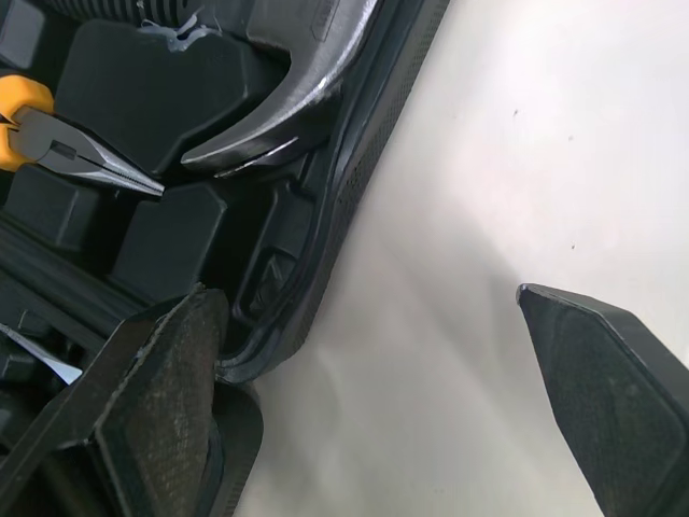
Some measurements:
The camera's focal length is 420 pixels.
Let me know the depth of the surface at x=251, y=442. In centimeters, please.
12.5 centimeters or so.
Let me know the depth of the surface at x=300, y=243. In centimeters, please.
12.0 centimeters or so.
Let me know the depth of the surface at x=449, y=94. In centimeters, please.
11.8 centimeters or so.
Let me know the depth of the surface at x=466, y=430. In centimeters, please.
11.0 centimeters or so.
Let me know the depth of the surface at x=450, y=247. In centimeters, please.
11.4 centimeters or so.
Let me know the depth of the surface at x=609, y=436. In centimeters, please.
6.7 centimeters or so.
